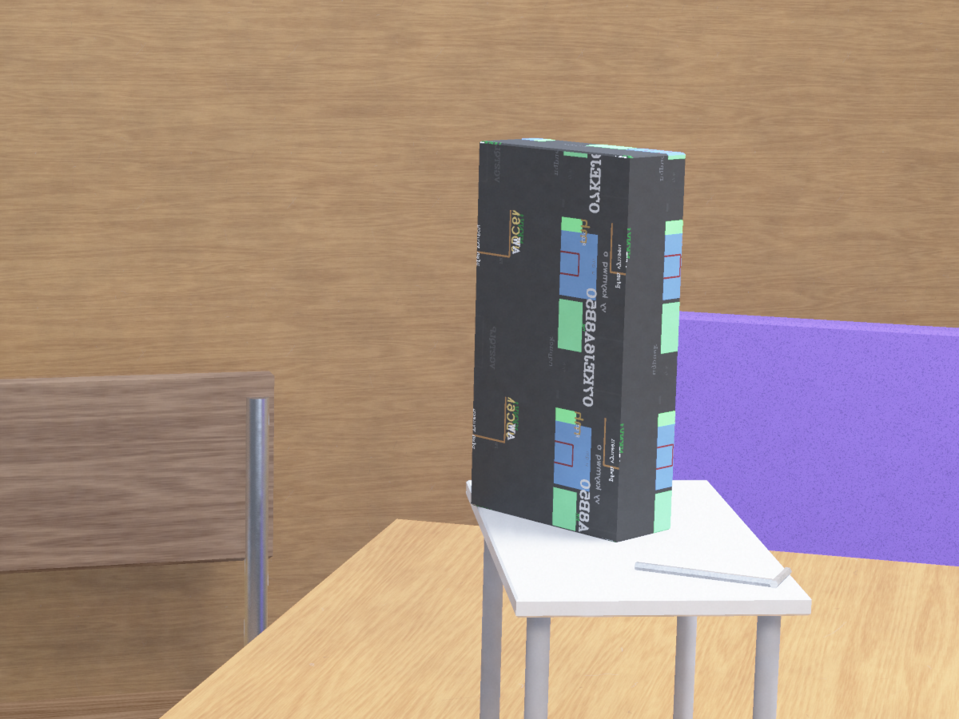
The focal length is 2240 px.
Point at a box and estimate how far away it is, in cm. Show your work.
Pixel: (577, 334)
Edge pixels: (567, 529), (582, 143)
Size in pixels = sqrt((582 - 567)**2 + (529 - 143)**2) = 386 px
Physical size ~ 17.4 cm
Distance from the camera = focal length * physical size / size in pixels = 2240 * 17.4 / 386 = 101.0 cm
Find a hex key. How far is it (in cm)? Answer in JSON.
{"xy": [714, 574], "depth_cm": 93.5}
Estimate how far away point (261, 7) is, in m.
2.823
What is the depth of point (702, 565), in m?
0.959
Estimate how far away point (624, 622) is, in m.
1.375
